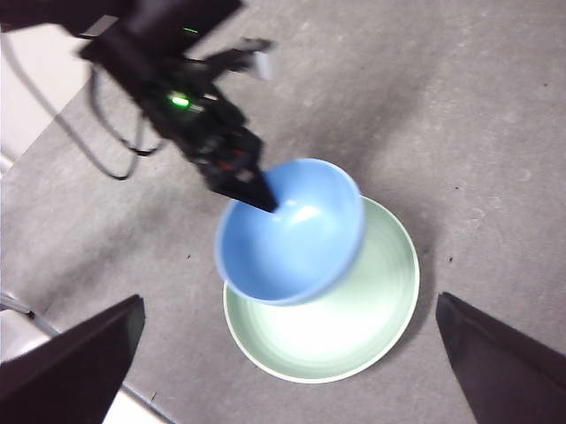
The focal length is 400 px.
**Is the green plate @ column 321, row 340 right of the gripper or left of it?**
To line up with the green plate, the gripper must shift right.

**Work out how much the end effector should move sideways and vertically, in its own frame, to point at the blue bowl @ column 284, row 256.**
The sideways and vertical offset from the gripper's axis to the blue bowl @ column 284, row 256 is 0.6 cm to the left and 9.7 cm down.

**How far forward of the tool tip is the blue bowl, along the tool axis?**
The fingertips would come level with the blue bowl after a forward move of 21.8 cm.

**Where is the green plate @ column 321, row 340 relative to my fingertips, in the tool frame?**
In the end effector's own frame, reaching the green plate @ column 321, row 340 takes a move of 3.0 cm to the right, 18.4 cm down and 20.9 cm forward.

